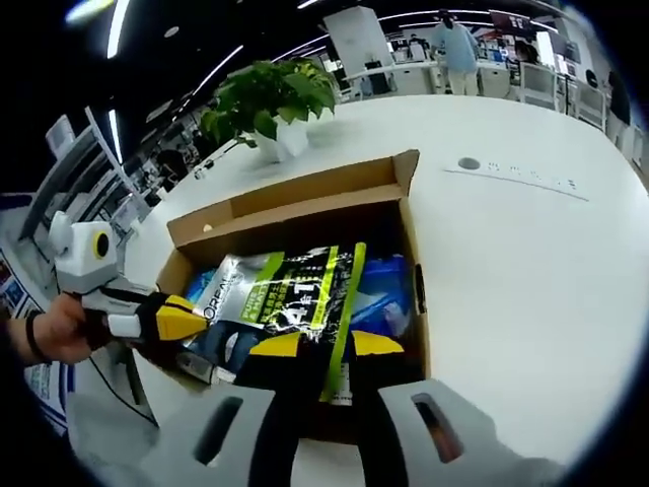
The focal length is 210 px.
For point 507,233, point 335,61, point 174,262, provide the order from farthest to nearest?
point 335,61 → point 174,262 → point 507,233

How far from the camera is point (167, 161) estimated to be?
3.640 meters

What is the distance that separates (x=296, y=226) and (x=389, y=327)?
0.366 feet

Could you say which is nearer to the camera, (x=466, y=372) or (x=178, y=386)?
(x=466, y=372)

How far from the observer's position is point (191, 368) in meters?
0.171

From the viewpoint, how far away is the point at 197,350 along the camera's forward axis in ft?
0.465

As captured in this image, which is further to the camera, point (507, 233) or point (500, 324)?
point (507, 233)

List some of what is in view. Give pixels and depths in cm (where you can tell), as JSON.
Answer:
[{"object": "blue wipes pack", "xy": [385, 289], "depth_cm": 13.8}, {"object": "potted plant", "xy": [269, 101], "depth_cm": 40.2}, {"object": "table", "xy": [527, 264]}, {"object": "open cardboard shoe box", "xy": [305, 193], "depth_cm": 33.0}, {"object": "strip", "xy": [515, 176]}]

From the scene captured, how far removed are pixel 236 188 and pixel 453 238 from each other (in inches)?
21.58

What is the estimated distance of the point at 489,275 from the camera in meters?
0.163

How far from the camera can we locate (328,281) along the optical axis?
0.500ft

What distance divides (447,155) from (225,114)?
49.0 centimetres

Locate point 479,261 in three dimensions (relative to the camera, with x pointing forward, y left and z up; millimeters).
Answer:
(178, -158, -22)

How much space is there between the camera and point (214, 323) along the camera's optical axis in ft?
0.525

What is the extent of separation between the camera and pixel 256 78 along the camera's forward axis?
0.352m

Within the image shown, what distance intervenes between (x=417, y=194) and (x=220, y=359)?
301 mm

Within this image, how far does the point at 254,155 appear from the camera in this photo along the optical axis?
0.750 m

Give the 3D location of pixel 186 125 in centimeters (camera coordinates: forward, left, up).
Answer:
(421.7, 372.5, 307.4)
